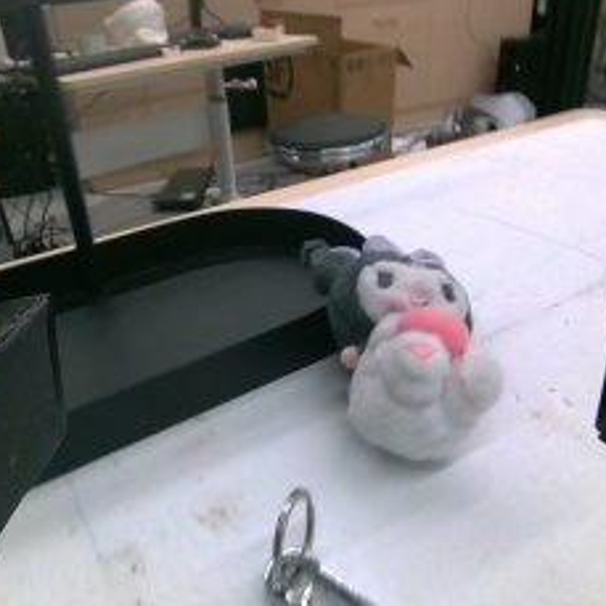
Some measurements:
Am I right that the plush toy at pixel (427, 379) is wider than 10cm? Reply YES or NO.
NO
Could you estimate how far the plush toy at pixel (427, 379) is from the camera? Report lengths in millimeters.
about 199mm
